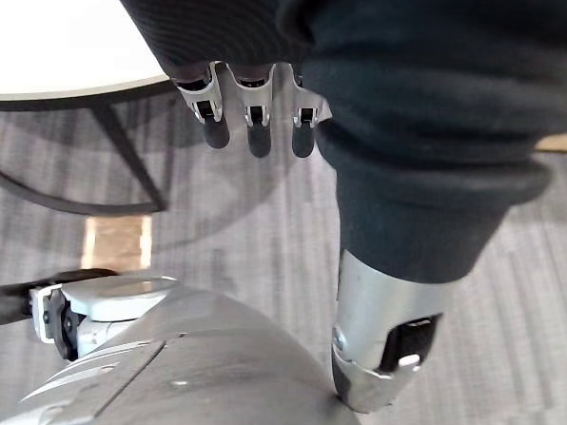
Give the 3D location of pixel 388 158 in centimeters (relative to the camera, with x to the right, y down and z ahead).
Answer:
(2.3, -1.2, 6.3)

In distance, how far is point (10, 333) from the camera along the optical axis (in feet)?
1.943

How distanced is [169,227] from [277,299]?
279mm

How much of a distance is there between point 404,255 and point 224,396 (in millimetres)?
124

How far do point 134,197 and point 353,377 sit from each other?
0.660 m

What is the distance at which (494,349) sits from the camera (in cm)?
63.1

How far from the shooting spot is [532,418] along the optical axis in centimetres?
59.9

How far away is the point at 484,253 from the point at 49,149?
41.42 inches

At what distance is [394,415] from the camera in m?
0.562

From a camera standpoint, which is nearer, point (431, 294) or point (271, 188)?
point (431, 294)

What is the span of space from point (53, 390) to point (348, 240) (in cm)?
20.8

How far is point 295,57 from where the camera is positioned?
0.277 feet

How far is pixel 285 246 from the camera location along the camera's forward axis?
0.632 m

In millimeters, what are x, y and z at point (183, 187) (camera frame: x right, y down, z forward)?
(-225, -55, 653)

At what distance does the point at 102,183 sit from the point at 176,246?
225 mm

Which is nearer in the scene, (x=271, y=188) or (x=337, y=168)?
(x=337, y=168)

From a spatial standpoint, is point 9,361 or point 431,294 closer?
point 431,294

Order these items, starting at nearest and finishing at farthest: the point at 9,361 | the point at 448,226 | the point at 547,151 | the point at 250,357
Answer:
the point at 448,226
the point at 250,357
the point at 9,361
the point at 547,151

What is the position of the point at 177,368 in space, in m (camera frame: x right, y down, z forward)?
(-0.064, 0.094, 0.171)

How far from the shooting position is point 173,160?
672 mm

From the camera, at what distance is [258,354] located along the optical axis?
0.186 m

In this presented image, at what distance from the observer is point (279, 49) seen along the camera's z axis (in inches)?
3.23

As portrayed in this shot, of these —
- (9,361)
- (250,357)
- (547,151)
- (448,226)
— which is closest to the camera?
(448,226)
